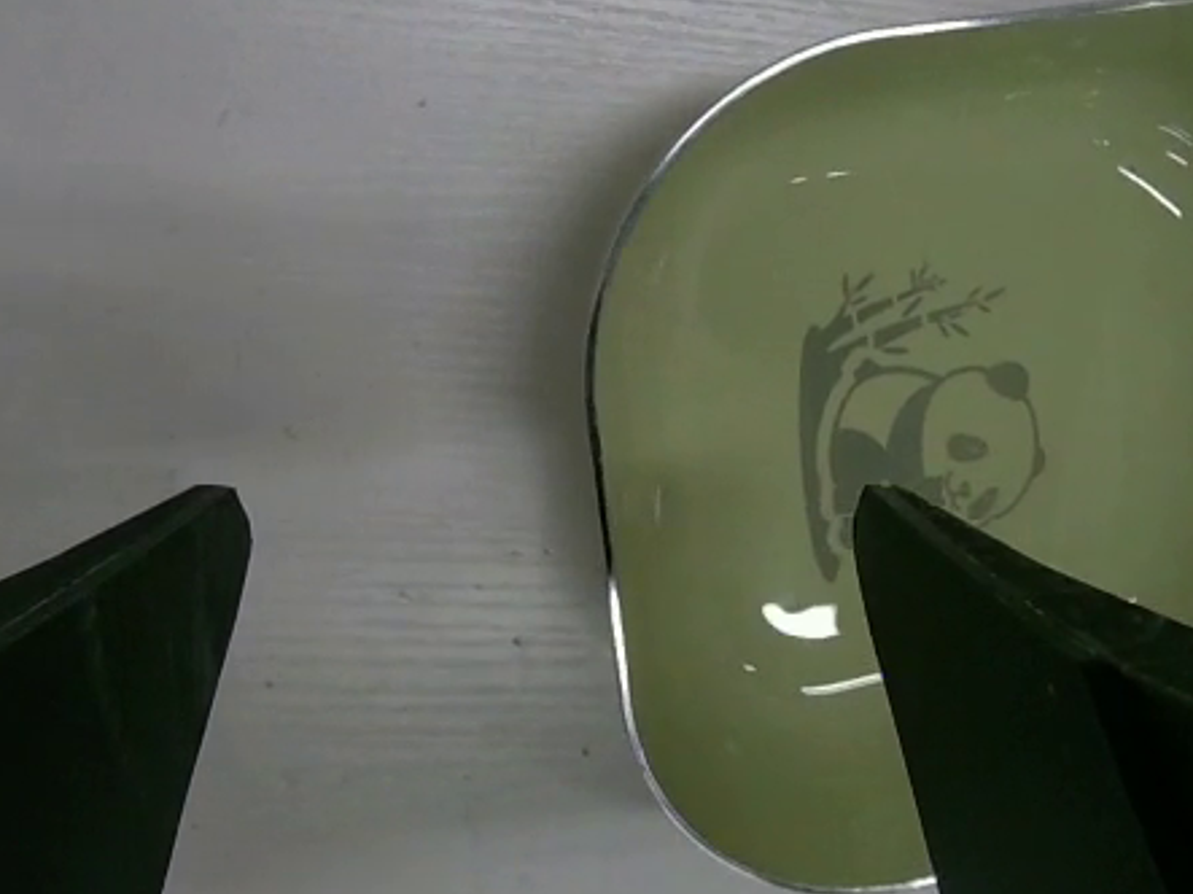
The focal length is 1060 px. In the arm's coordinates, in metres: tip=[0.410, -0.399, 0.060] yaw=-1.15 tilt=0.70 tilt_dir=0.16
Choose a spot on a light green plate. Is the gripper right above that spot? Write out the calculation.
Light green plate: pixel (1073, 276)
Spot straight below the gripper: (508, 443)
Gap right in the image ≈ 0.104 m
Gap up in the image ≈ 0.028 m
Image right, in the arm's axes = (cos(yaw), sin(yaw)) = (cos(-1.15), sin(-1.15)) = (0.408, -0.913)
Image up, in the arm's axes = (-sin(yaw), cos(yaw)) = (0.913, 0.408)
Move = gap right × image right + gap up × image up = 0.104 × (0.408, -0.913) + 0.028 × (0.913, 0.408) = (0.068, -0.084) m
Goal = tip + move = (0.410, -0.399) + (0.068, -0.084) = (0.478, -0.483) m
Distance to move = √(0.068² + (-0.084)²) = 0.108 m
Lined up (within 0.02 m)? 0.108 ≥ 0.02, so no
